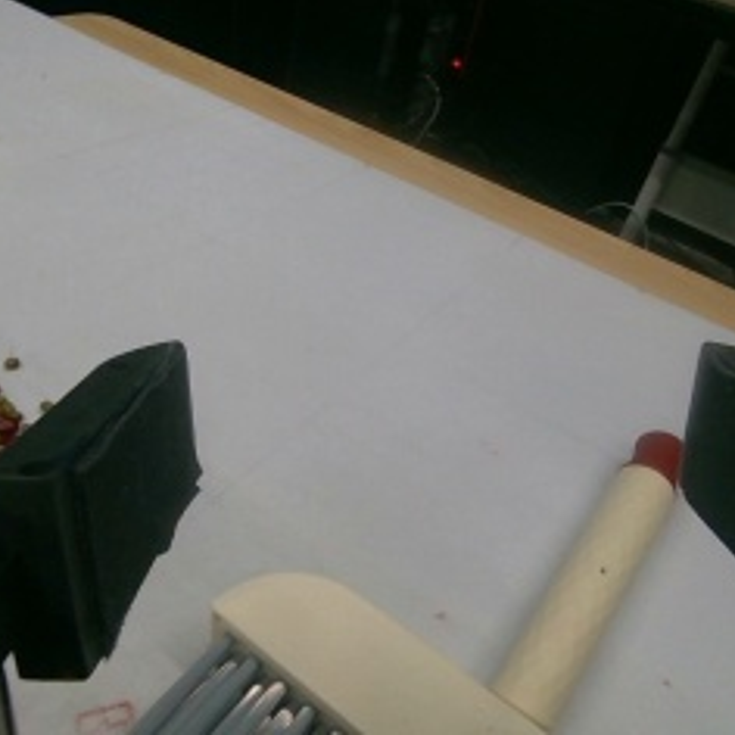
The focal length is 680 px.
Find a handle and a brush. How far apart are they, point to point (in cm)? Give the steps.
Handle: at (549, 658), depth ≈ 20.5 cm
Brush: at (316, 664), depth ≈ 17.4 cm
Offset across the image ≈ 6.9 cm
Depth offset = 20.5 - 17.4 = 3.1 cm
Straight-line distance = √(offset across the image² + depth offset²) = √(6.9² + 3.1²) = 7.6 cm
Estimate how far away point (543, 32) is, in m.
1.658
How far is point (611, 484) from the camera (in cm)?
25.3
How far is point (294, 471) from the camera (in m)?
0.249
